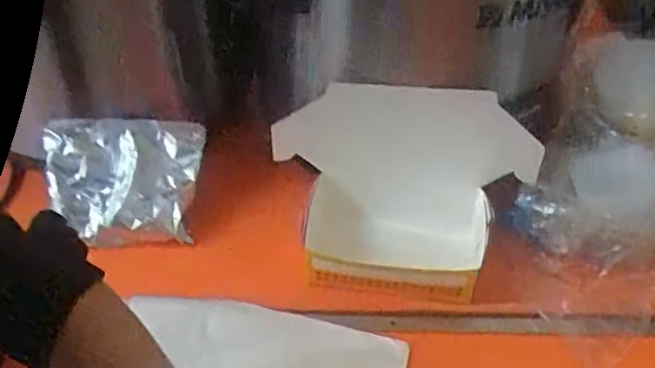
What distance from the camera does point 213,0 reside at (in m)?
0.69

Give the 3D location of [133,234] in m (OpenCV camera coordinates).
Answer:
(-0.211, 0.055, 0.722)

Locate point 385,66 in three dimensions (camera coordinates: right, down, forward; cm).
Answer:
(6.0, -12.3, 69.4)

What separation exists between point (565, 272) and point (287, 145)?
12.43 inches

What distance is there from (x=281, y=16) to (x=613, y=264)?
41.1cm

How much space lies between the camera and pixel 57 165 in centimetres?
70.8

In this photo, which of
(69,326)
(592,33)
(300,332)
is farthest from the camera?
(592,33)

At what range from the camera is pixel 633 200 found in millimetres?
673

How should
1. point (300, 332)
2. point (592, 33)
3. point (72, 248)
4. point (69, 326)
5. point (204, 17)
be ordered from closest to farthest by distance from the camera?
point (69, 326), point (72, 248), point (300, 332), point (204, 17), point (592, 33)

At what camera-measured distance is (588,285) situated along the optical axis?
2.196 feet

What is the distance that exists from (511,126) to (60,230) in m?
0.43

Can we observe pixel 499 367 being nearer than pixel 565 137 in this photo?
Yes

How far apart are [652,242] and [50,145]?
62.1 cm

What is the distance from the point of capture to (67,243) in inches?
17.83

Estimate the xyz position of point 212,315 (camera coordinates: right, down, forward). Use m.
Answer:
(-0.112, 0.128, 0.648)

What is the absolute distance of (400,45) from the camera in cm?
65.4

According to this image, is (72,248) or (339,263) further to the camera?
(339,263)

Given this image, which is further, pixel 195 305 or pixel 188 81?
pixel 188 81

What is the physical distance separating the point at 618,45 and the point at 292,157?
438 millimetres

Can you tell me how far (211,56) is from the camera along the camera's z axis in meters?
0.74

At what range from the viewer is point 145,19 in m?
0.73

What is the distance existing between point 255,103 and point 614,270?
1.384 ft

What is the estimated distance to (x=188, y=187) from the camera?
735mm
